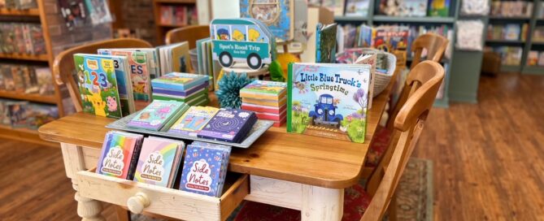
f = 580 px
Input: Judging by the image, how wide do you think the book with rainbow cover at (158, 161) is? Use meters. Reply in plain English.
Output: Somewhere near 0.10 meters.
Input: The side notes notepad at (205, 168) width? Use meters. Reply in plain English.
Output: I'd estimate 0.11 meters.
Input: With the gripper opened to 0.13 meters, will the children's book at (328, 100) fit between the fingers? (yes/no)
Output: No
